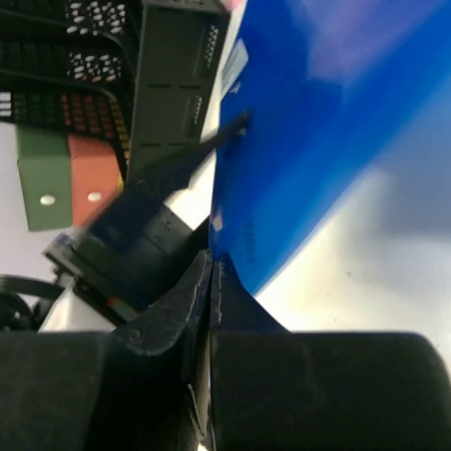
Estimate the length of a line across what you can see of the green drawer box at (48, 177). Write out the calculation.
True size ≈ 7.0 cm
Edges: (20, 179), (69, 176)
Size in pixels = √((69 - 20)² + (179 - 176)²) = 49 px
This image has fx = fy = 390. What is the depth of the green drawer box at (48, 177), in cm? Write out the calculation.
Depth = focal length × true size / size in pixels = 390 × 7.0 / 49 = 55.7 cm
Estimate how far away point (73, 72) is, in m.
0.605
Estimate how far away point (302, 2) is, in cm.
27.3
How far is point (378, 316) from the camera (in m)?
0.253
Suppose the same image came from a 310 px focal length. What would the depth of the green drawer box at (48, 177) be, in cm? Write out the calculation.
Depth = focal length × true size / size in pixels = 310 × 7.0 / 49 = 44.3 cm
